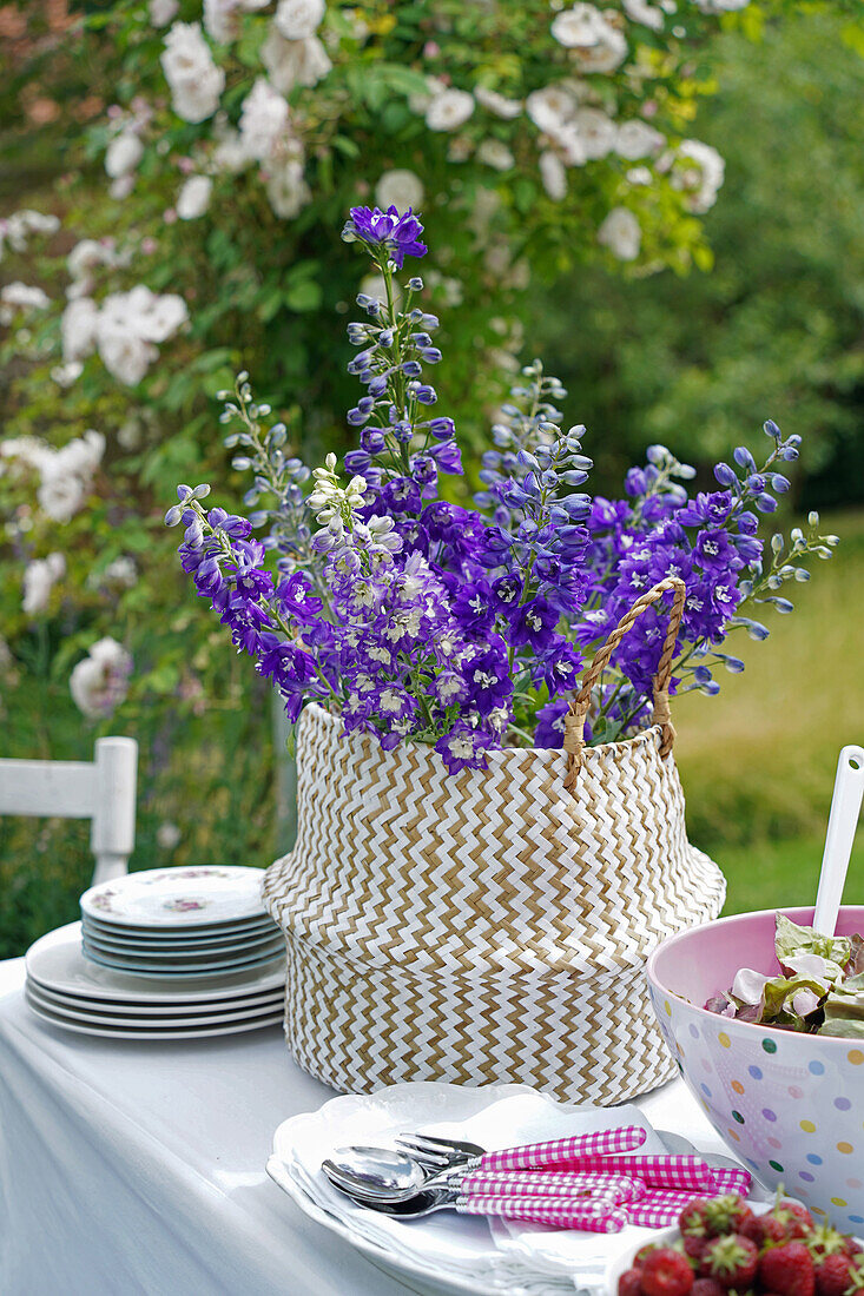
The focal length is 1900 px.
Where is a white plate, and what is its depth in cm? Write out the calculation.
Pixel: (132, 987)
Opposite edges: (26, 964), (283, 985)
Size in pixels = sqrt((283 - 26)**2 + (985 - 964)**2) = 258 px
Real size ~ 21.6 cm
Depth = focal length * real size / size in pixels = 1900 * 21.6 / 258 = 159.1 cm
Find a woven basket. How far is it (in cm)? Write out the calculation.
Pixel: (487, 905)
Opposite edges: (288, 983), (685, 831)
Size in pixels = sqrt((685 - 288)**2 + (983 - 831)**2) = 425 px
Real size ~ 30.3 cm
Depth = focal length * real size / size in pixels = 1900 * 30.3 / 425 = 135.5 cm
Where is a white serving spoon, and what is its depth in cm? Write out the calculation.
Pixel: (839, 838)
Opposite edges: (823, 934), (855, 747)
Size in pixels = sqrt((855 - 823)**2 + (934 - 747)**2) = 190 px
Real size ~ 13.3 cm
Depth = focal length * real size / size in pixels = 1900 * 13.3 / 190 = 133.0 cm
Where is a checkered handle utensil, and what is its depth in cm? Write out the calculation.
Pixel: (553, 1187)
Opposite edges: (459, 1181), (646, 1190)
Size in pixels = sqrt((646 - 459)**2 + (1190 - 1181)**2) = 187 px
Real size ~ 11.7 cm
Depth = focal length * real size / size in pixels = 1900 * 11.7 / 187 = 118.9 cm
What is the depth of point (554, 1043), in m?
1.349
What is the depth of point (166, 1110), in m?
1.409
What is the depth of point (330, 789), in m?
1.410
